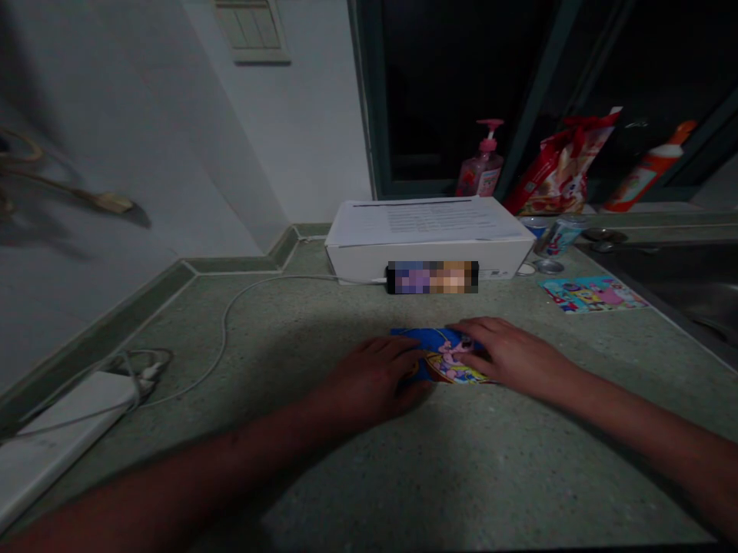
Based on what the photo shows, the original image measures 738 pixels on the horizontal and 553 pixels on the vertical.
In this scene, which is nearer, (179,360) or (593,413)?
(593,413)

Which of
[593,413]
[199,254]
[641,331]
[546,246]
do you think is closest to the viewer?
[593,413]

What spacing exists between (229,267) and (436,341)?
0.47 m

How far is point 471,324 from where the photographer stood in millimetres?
313

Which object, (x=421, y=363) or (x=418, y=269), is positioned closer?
(x=421, y=363)

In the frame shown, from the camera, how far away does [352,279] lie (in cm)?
43.8

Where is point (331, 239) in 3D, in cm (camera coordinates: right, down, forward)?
(-6.2, -8.1, 40.7)

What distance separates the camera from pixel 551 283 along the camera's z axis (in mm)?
421

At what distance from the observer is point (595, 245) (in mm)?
489

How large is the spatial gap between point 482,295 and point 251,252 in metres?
0.48

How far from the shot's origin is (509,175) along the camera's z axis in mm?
605

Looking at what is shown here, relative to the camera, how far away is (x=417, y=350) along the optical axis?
0.33 m

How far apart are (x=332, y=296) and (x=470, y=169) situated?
0.47m

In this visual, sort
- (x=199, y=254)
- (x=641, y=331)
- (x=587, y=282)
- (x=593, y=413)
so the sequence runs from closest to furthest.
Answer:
(x=593, y=413)
(x=641, y=331)
(x=587, y=282)
(x=199, y=254)

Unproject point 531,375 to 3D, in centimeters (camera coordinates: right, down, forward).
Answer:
(16.8, 13.6, 22.9)

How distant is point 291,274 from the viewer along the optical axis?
0.54 m

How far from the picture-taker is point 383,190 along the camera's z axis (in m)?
0.65

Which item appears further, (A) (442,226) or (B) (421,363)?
(A) (442,226)

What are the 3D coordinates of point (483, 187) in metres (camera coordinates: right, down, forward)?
(0.268, -0.273, 0.525)

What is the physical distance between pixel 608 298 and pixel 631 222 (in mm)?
384

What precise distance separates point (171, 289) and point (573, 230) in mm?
804

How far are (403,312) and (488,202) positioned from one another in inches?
14.28

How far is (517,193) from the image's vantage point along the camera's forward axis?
0.56 metres
